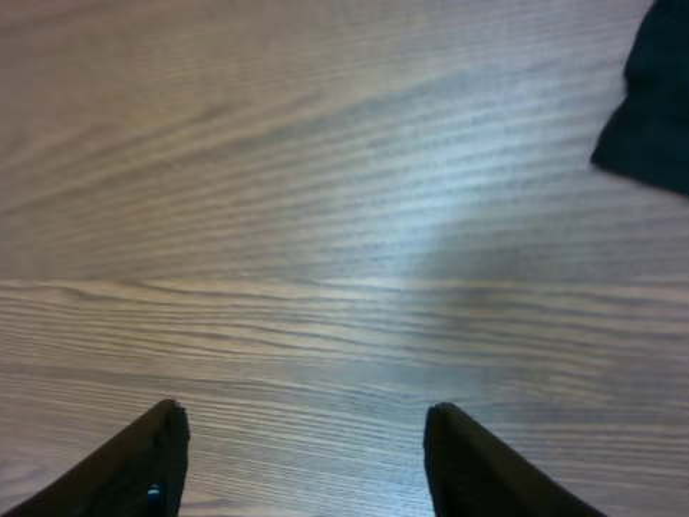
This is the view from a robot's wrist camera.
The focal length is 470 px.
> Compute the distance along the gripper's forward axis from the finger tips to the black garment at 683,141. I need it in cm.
Approximately 16.1 cm
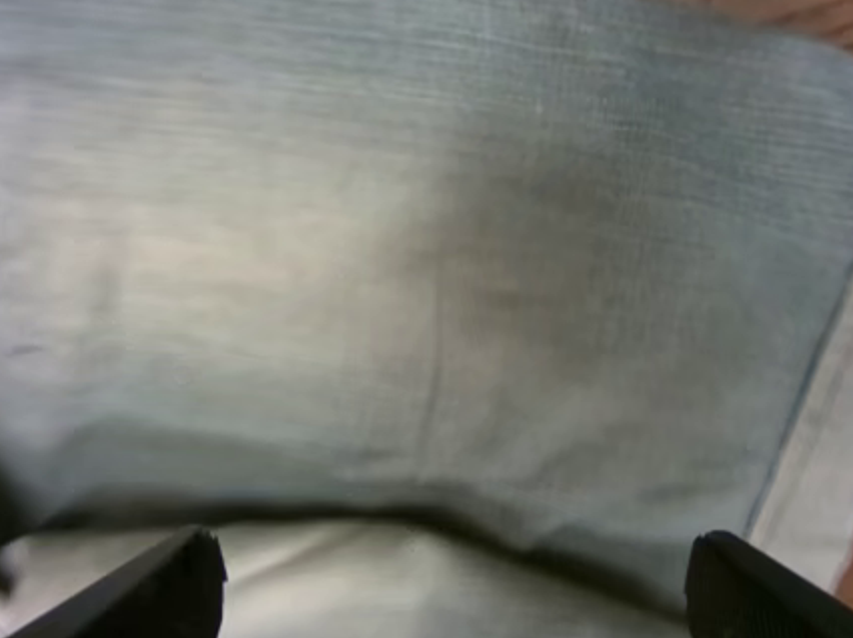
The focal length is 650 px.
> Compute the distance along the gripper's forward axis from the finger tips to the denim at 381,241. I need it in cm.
Approximately 13.2 cm
